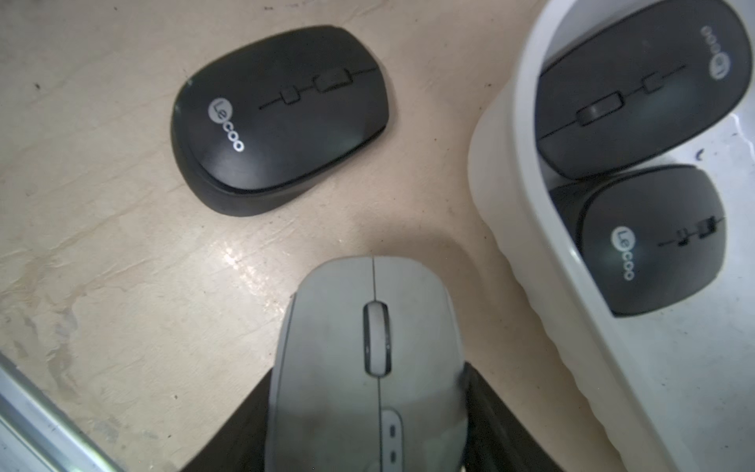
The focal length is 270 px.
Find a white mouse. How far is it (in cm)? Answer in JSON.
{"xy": [368, 408], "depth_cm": 7.5}
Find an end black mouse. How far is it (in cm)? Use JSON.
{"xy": [276, 112], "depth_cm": 10.5}
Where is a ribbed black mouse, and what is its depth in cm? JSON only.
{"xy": [656, 77], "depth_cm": 11.1}
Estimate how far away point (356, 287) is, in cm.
9.1
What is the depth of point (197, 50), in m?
0.132
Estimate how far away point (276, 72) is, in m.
0.106
